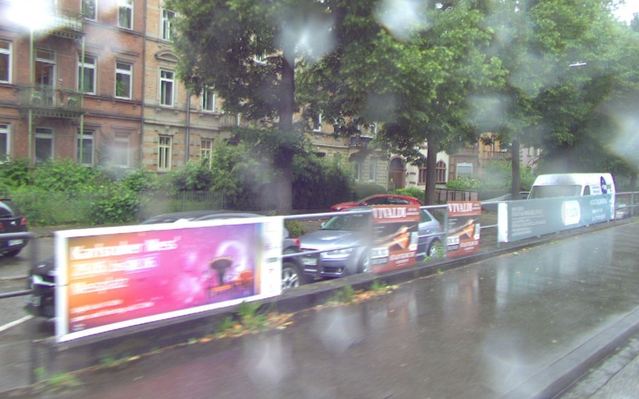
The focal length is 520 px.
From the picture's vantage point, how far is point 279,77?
17.6 metres

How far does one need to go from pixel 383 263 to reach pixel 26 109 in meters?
21.3

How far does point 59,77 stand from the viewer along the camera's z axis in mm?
23755

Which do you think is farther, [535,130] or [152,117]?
[535,130]

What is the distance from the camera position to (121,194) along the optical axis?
1949 centimetres

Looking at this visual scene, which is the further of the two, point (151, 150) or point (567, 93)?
point (567, 93)

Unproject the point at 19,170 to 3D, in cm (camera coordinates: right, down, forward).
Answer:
(-1321, -123, 2127)

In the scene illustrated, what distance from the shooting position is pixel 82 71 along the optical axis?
83.3 feet

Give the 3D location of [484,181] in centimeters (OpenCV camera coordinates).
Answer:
(1571, -171, 5295)

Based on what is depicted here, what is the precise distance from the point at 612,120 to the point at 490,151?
80.3 feet

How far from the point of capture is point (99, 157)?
25563 mm

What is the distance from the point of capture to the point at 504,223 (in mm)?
9798

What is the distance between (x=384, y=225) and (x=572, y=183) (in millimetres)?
17752

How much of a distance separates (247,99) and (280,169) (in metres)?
2.87

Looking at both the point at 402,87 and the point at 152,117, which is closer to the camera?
the point at 402,87

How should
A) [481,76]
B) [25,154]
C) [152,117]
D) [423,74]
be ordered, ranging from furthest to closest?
[152,117] → [25,154] → [481,76] → [423,74]

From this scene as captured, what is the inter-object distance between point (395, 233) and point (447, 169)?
50201 millimetres

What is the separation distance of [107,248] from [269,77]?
1439cm

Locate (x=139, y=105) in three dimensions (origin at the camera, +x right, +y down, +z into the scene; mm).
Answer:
(-9839, -4974, 27220)

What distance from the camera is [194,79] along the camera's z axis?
1762cm

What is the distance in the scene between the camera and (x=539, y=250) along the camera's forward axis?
418 inches

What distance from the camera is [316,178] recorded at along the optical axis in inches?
1116

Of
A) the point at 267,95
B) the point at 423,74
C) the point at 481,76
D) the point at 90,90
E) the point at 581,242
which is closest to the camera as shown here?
the point at 581,242
